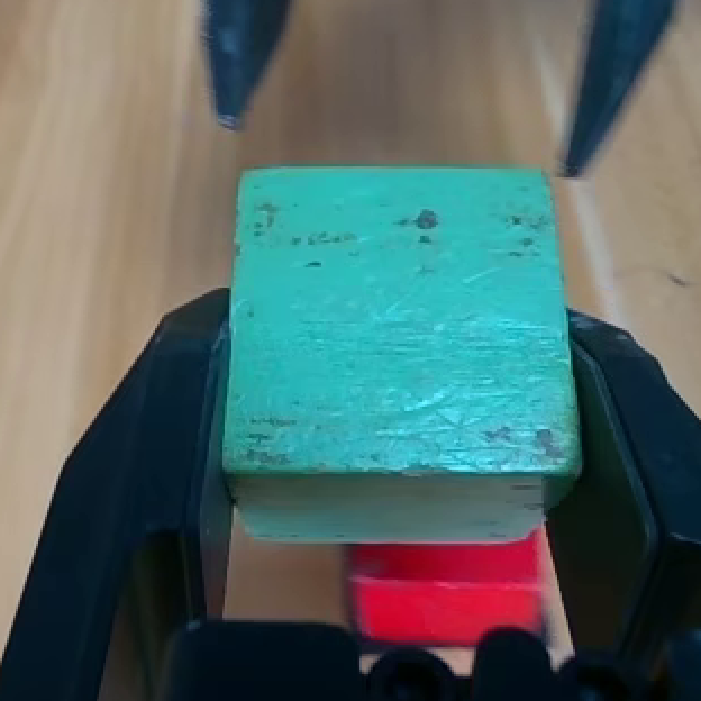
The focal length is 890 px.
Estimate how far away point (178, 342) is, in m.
0.107
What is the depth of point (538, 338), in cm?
11.0
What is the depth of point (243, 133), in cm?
35.1
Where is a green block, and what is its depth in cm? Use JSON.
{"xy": [403, 392], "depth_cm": 10.7}
